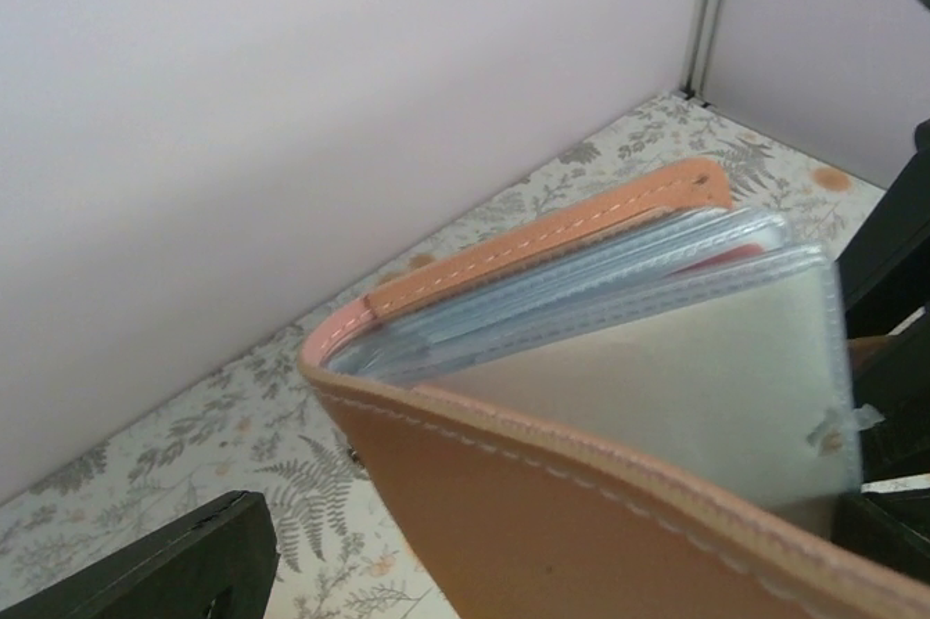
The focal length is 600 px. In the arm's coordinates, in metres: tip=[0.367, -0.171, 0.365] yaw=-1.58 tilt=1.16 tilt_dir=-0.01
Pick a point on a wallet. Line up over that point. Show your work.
Wallet: pixel (582, 387)
Going straight down, the gripper lands at: (554, 525)
Offset right in the picture ≈ 0.004 m
Offset up in the picture ≈ 0.009 m
Picture right, in the arm's axes = (cos(yaw), sin(yaw)) = (cos(-1.58), sin(-1.58)) = (-0.009, -1.000)
Picture up, in the arm's axes = (-sin(yaw), cos(yaw)) = (1.000, -0.009)
Move = offset right · picture right + offset up · picture up = 0.004 · (-0.009, -1.000) + 0.009 · (1.000, -0.009) = (0.009, -0.004) m
Target = tip + move = (0.367, -0.171) + (0.009, -0.004) = (0.376, -0.175) m
Length of the move = √(0.009² + (-0.004)²) = 0.010 m
Lined up already (within 0.02 m)? 0.010 < 0.02, so yes
